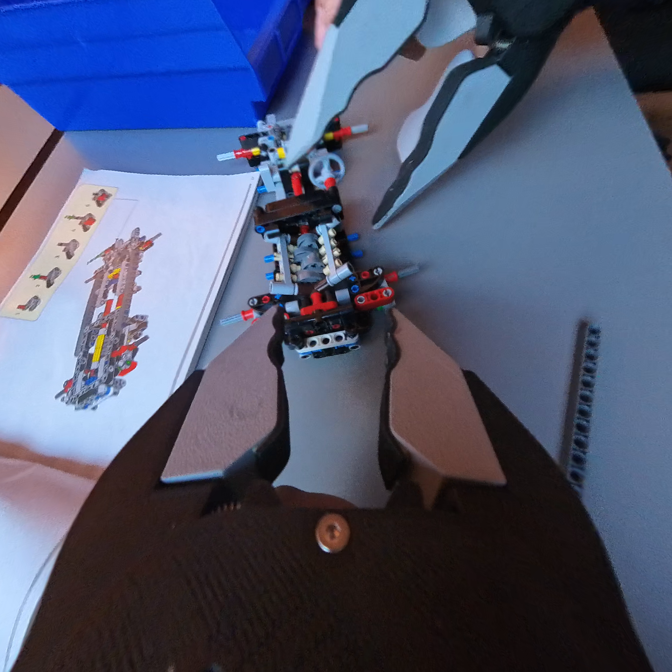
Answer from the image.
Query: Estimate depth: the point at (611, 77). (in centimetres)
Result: 24.1 cm
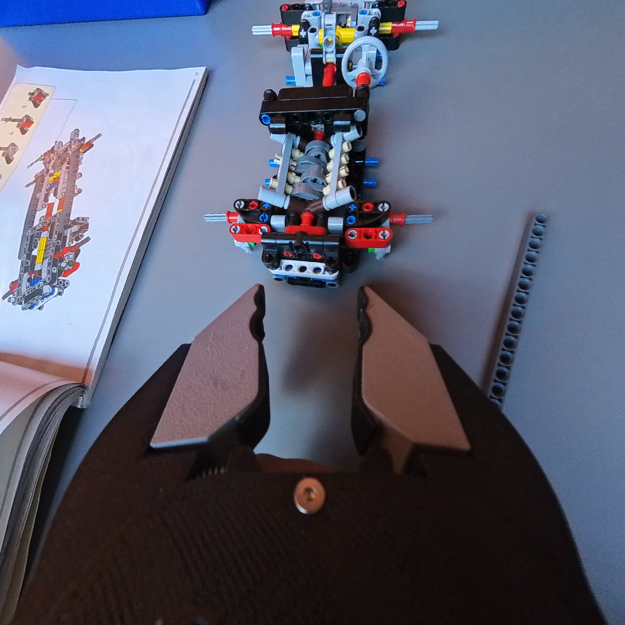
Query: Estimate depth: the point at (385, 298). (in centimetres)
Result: 15.2 cm
